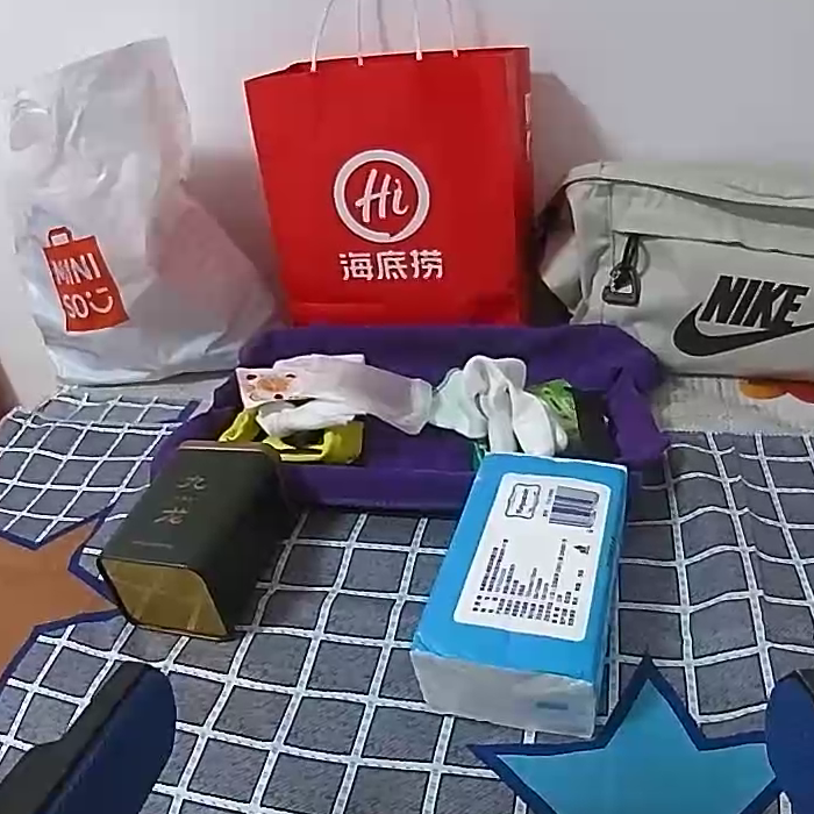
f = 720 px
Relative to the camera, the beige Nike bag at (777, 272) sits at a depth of 55 centimeters.
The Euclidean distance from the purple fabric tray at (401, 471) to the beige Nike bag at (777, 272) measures 35 centimeters.
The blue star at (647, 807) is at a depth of 30 centimeters.
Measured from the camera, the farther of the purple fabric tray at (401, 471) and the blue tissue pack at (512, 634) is the purple fabric tray.
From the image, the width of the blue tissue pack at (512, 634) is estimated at 9 centimeters.
